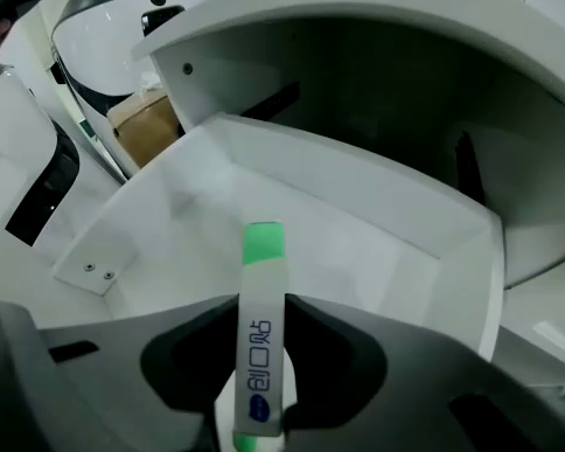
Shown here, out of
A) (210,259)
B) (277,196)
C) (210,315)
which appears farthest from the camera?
(277,196)

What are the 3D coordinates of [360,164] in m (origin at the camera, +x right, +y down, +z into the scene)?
(0.077, -0.059, 0.161)

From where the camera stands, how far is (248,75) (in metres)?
0.211

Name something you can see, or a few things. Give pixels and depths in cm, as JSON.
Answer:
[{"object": "open white drawer", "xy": [381, 213], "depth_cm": 18.7}]

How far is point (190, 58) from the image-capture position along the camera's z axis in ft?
0.482

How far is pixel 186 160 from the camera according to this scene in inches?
7.84

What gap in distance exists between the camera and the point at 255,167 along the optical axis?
0.244 metres

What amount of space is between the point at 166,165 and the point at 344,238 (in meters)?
0.232

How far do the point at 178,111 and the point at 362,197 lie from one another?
0.257 meters

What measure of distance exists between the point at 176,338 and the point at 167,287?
0.161m

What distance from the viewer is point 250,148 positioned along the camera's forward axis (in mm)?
221

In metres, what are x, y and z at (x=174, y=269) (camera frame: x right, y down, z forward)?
(-0.129, 0.055, 0.190)

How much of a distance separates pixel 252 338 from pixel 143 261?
0.656 ft

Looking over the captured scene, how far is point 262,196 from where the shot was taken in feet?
0.751

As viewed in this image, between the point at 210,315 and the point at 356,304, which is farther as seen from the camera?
the point at 356,304

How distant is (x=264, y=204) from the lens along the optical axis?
0.223 meters

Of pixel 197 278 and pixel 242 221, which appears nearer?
pixel 197 278

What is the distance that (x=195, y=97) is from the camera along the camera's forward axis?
0.181 meters
